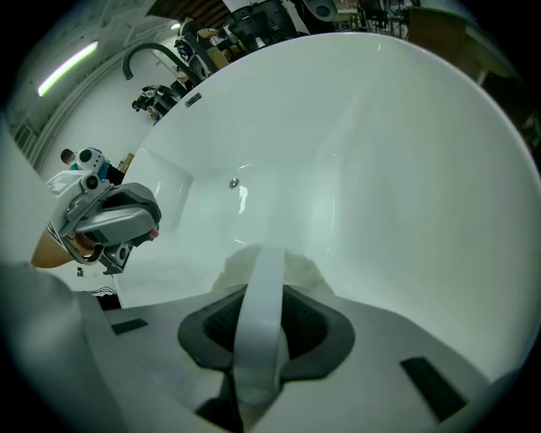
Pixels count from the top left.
Find out if pixel (320,248) is farther than 0.99 metres from the camera No
What depth would a depth sensor at the camera report for pixel (315,146), in m? No need to be exact. 0.47 metres
Let me know the depth of pixel (231,139). I need it in m. No need to be exact. 0.54 metres
